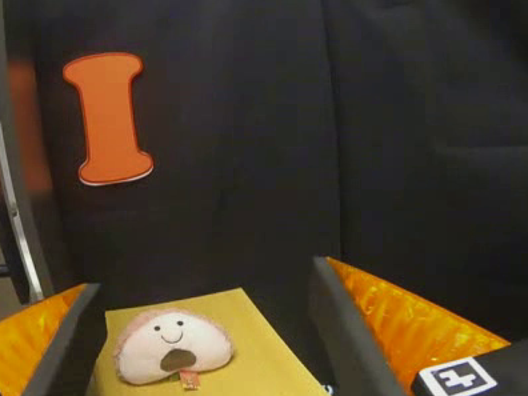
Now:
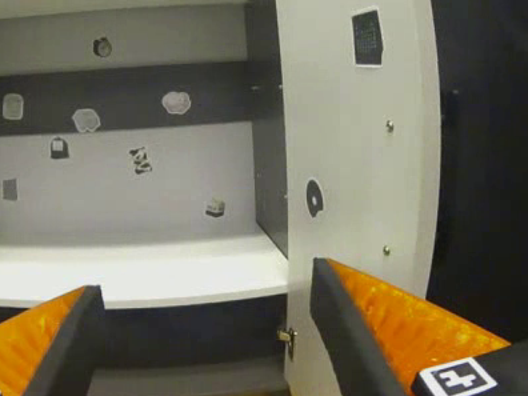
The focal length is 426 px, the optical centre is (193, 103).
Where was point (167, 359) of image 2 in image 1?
out of view
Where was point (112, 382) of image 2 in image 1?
out of view
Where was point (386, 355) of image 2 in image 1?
on the gripper
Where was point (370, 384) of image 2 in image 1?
on the gripper
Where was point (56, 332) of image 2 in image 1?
on the gripper
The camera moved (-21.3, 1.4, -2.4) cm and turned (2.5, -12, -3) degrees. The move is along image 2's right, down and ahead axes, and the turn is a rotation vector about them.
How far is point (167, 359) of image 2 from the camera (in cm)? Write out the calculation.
Match in image 1: out of view, so can't triangulate
Depth ~ 53.2 cm
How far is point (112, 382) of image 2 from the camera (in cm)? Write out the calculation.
Match in image 1: out of view, so can't triangulate
Depth ~ 47.8 cm
